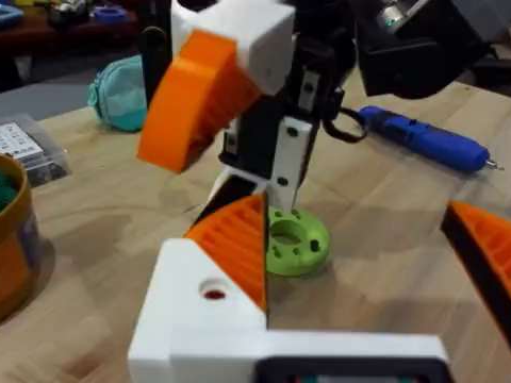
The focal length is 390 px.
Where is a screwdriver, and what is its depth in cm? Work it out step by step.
Location: (434, 143)
Edge pixels: (361, 118), (503, 168)
Span in the image = √((503 − 361)² + (168 − 118)²) = 151 px
True span ≈ 19.8 cm
Distance = focal length × true span / span in the image = 390 × 19.8 / 151 = 51.1 cm
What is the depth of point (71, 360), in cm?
26.5
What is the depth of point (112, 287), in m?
0.32
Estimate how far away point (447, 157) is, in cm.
48.8
